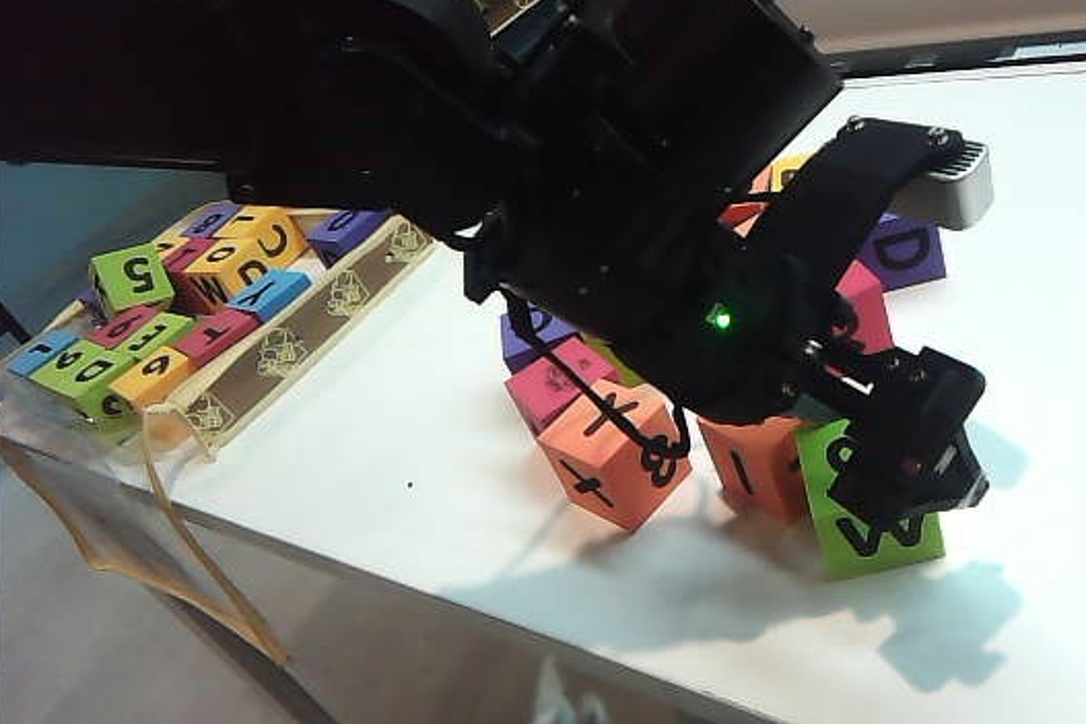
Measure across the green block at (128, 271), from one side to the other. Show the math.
Physical size ≈ 4.9 cm
Edge pixels: (123, 251), (136, 303)
Size in the image = √((136 - 123)² + (303 - 251)²) = 54 px
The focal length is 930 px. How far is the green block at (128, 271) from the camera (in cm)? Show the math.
Depth = focal length × physical size / size in the image = 930 × 4.9 / 54 = 84.4 cm
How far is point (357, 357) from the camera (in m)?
0.720
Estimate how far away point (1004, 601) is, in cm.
38.6
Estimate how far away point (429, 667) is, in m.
1.417
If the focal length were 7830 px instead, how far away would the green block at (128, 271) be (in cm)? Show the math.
Depth = focal length × physical size / size in the image = 7830 × 4.9 / 54 = 710.5 cm
